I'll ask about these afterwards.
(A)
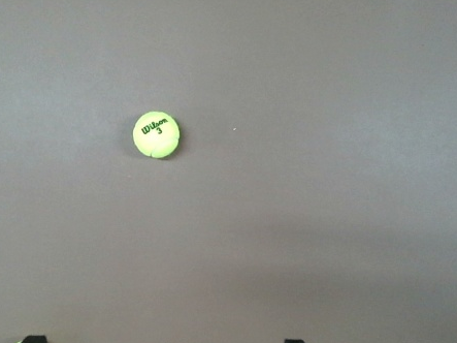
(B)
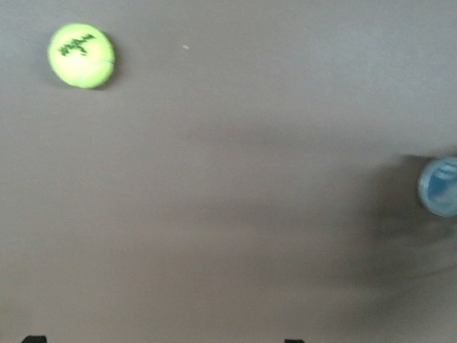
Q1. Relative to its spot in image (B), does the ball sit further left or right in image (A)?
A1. right

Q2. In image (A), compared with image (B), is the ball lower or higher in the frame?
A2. lower

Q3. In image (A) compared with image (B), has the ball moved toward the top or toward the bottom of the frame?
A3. toward the bottom

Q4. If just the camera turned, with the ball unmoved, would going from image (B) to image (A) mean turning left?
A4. yes

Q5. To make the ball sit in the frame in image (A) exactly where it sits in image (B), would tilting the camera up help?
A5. no

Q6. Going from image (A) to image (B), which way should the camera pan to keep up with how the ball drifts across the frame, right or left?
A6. left

